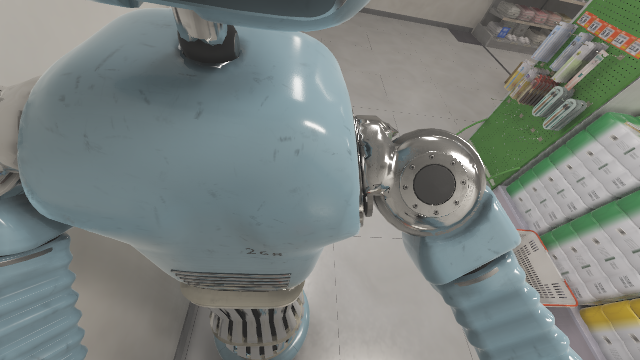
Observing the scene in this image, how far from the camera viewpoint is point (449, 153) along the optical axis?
0.647 ft

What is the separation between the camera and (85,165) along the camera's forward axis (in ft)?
0.486

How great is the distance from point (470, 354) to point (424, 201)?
70.41 inches

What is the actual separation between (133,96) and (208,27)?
0.058 meters

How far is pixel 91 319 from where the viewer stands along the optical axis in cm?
60.6

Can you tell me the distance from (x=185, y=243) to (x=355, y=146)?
0.591 ft

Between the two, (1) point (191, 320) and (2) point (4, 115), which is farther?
(1) point (191, 320)

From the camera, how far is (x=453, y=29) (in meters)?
4.964

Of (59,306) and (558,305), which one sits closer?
(59,306)

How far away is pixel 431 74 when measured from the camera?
11.696ft

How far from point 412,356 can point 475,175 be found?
1.602m

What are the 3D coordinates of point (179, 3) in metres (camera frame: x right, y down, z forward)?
(-0.053, -0.066, 0.089)

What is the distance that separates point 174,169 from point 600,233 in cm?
219.5

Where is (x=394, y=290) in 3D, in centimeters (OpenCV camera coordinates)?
(49.1, 72.9, 157.8)

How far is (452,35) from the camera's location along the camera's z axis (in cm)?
474.5

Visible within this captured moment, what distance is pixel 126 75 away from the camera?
0.138 meters

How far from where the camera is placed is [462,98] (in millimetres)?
3277

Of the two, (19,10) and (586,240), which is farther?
(586,240)

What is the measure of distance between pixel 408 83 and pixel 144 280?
137.36 inches

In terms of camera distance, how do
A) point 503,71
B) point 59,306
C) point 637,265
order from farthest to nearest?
point 503,71, point 637,265, point 59,306

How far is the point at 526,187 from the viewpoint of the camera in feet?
6.228

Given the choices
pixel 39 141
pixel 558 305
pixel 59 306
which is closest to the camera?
pixel 39 141

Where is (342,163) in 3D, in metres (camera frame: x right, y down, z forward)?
(0.016, -0.012, 0.170)
